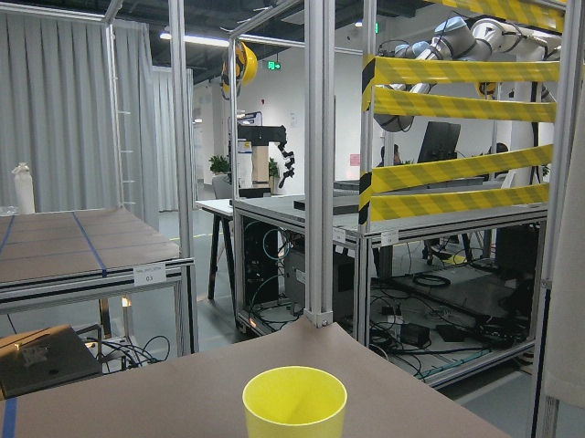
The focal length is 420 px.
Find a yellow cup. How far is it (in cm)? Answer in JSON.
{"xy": [291, 401], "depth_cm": 35.6}
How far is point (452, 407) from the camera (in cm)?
45.5
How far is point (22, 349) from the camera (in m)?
1.597
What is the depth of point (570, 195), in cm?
77.5
